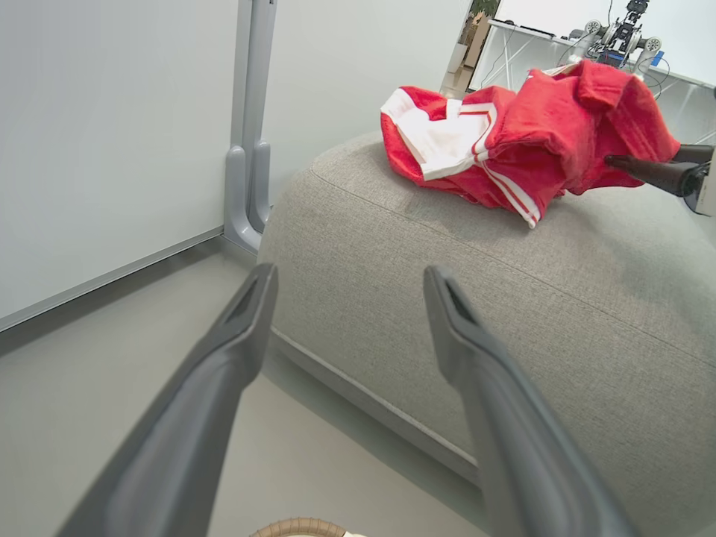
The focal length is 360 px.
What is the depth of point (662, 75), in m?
2.793
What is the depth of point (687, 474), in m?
0.288
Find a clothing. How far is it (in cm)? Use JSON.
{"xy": [503, 148], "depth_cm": 30.0}
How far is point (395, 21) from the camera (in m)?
0.889
